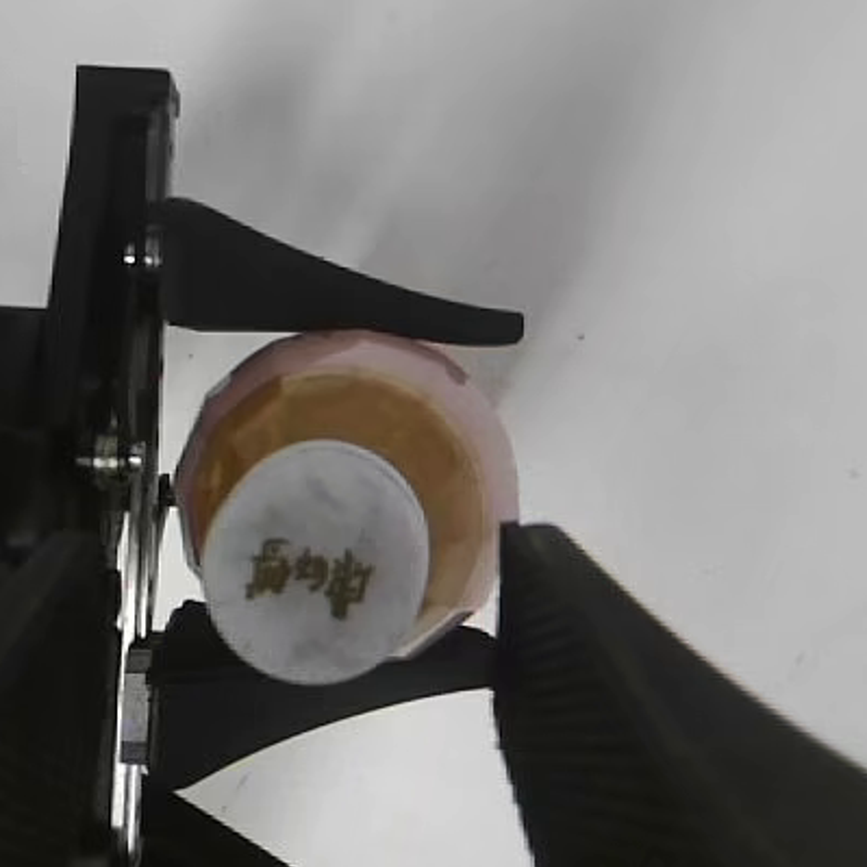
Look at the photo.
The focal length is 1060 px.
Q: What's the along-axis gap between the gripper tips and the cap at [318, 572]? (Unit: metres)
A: 0.011
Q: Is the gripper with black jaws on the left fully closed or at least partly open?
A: At least partly open
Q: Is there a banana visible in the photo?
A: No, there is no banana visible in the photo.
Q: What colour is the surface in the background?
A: The surface in the background is light grey.
